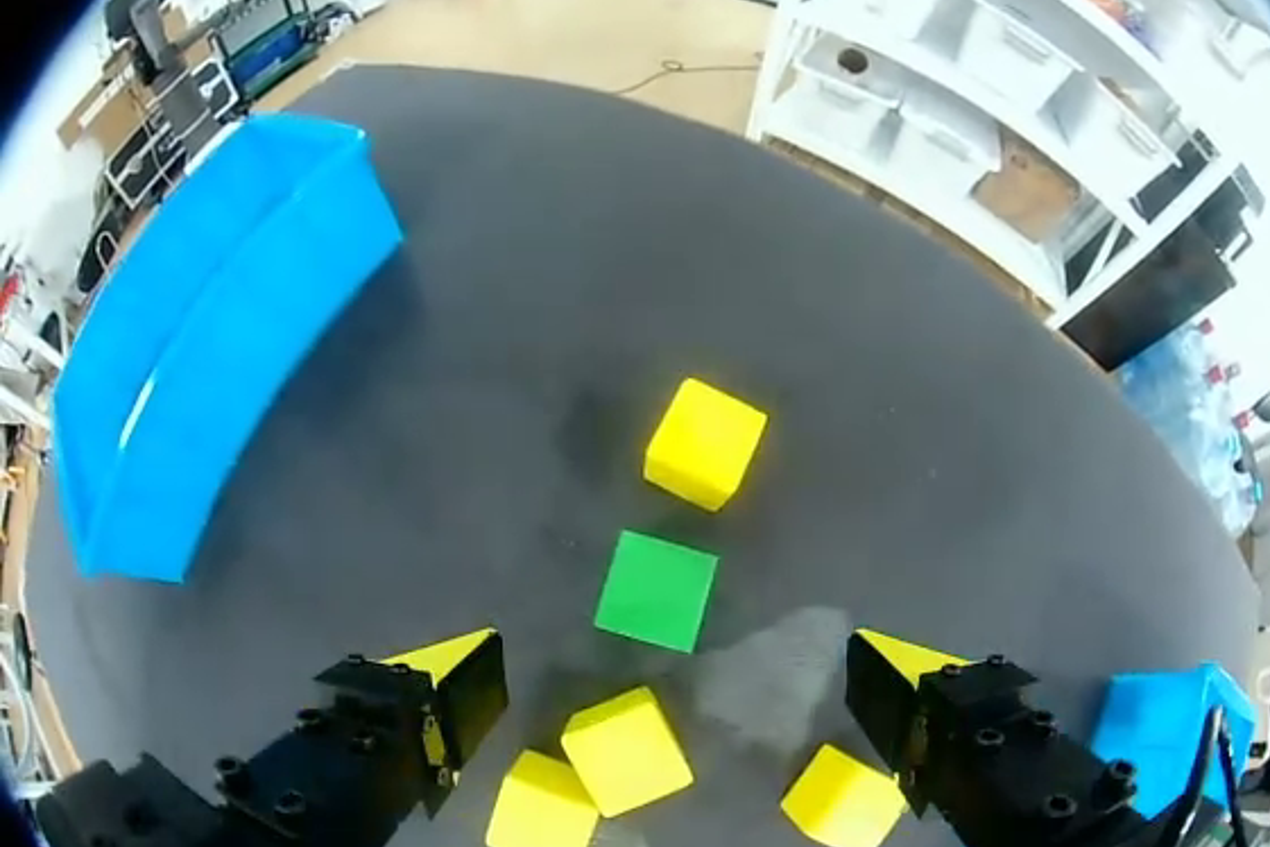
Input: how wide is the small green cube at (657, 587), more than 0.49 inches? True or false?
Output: True
